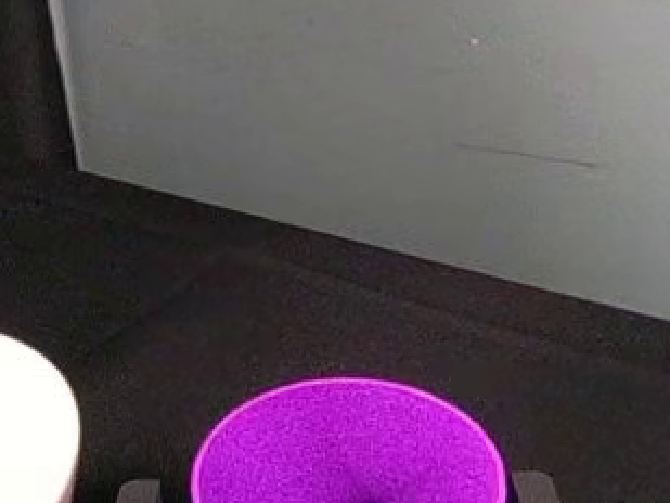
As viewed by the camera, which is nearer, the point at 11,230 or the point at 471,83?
the point at 11,230

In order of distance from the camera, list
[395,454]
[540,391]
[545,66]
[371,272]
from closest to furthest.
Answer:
[395,454], [540,391], [371,272], [545,66]

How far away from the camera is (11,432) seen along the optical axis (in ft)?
0.751

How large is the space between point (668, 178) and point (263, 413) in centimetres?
55.7

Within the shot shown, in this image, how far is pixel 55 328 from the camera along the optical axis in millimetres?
386

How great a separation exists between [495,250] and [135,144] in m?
0.412

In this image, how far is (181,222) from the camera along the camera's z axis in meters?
0.468

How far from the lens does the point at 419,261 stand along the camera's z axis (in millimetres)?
426

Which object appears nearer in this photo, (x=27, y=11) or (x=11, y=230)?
(x=11, y=230)

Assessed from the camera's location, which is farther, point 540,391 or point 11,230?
point 11,230

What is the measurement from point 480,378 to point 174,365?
127mm

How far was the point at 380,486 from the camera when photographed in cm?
17.6

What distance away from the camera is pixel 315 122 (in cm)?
79.0

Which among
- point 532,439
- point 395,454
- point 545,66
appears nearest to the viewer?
point 395,454

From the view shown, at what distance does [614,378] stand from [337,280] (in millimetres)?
131

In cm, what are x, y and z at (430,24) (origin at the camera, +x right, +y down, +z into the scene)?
(7.7, -18.5, 69.3)

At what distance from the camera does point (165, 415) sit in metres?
0.338

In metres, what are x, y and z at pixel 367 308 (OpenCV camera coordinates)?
(0.014, 0.026, 0.392)

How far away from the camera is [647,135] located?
64.5 cm

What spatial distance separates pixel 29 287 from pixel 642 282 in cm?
48.5

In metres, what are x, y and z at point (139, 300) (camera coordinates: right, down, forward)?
(-0.093, 0.023, 0.403)

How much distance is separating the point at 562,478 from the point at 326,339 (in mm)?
115

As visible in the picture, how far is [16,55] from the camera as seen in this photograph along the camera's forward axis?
85.3 cm
